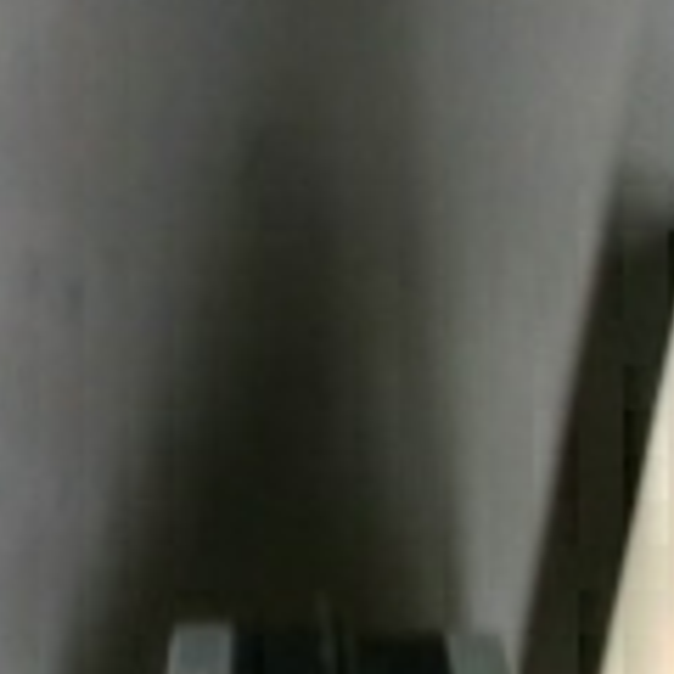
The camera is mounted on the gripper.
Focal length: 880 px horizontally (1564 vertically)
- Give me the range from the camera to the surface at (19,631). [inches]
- 7.3 in.
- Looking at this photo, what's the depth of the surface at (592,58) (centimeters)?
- 16.7 cm.
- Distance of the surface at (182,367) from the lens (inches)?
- 6.9 in.
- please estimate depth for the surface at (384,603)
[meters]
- 0.191 m.
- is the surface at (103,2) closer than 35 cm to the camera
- Yes.
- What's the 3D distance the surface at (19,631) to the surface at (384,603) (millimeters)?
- 77 mm.
